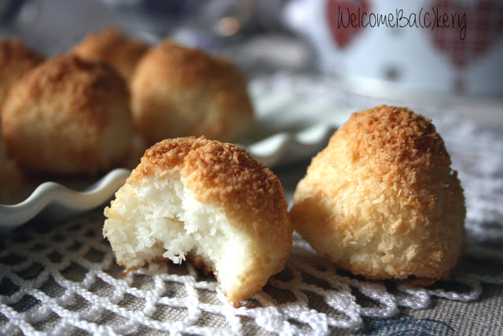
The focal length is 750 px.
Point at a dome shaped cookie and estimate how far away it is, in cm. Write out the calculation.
Pixel: (202, 213)
Edge pixels: (117, 191), (290, 237)
Size in pixels = √((290 − 117)² + (237 − 191)²) = 179 px
Physical size ≈ 3.9 cm
Depth = focal length × physical size ÷ size in pixels = 750 × 3.9 ÷ 179 = 16.3 cm
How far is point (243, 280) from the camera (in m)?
0.157
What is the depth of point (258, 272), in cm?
15.8
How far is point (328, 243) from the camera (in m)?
0.169
